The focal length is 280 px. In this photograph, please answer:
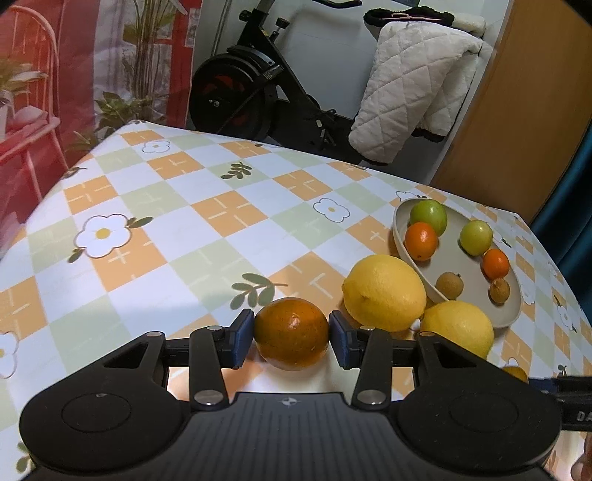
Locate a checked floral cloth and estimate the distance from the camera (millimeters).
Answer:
[221,211], 262 millimeters

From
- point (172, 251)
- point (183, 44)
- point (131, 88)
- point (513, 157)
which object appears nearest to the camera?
point (172, 251)

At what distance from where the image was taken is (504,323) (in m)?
0.22

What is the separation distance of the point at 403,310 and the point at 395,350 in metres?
0.09

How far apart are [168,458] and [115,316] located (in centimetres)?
15.6

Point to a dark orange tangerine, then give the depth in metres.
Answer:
(292, 333), 0.134 metres

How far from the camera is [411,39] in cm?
56.4

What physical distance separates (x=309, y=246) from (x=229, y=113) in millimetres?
1048

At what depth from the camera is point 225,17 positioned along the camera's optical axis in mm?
1011

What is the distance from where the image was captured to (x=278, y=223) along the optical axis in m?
0.27

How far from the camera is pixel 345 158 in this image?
1016mm

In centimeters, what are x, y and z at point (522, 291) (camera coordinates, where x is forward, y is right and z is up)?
(29.7, 34.5, -6.0)

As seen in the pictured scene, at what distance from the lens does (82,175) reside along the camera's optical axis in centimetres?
25.1

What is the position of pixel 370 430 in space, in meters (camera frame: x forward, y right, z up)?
(0.048, 0.017, -0.038)

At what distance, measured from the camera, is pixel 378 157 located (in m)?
0.77

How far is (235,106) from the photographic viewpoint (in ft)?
3.43

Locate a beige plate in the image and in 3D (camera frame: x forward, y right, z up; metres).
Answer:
(512, 318), at (0.221, 0.241, -0.073)

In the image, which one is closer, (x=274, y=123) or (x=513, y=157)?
(x=513, y=157)

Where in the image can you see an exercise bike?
[258, 85]

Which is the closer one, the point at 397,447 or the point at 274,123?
the point at 397,447

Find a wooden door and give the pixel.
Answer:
(518,92)

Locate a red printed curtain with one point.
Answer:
[74,74]

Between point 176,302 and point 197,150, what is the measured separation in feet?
0.78
